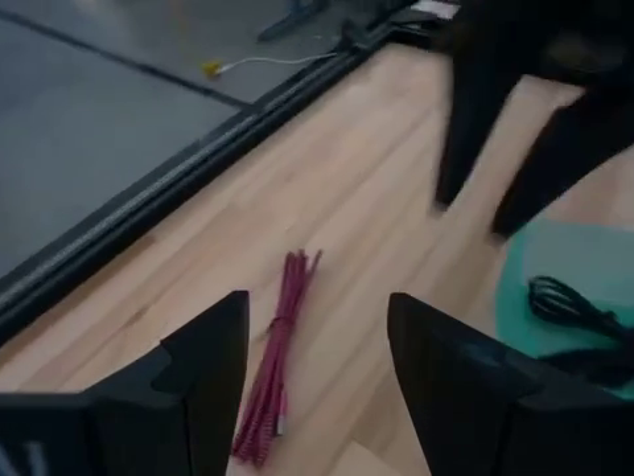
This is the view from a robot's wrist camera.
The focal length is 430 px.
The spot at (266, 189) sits 43 cm from the camera.
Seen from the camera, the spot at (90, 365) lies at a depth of 30 cm.
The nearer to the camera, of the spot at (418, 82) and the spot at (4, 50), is the spot at (418, 82).
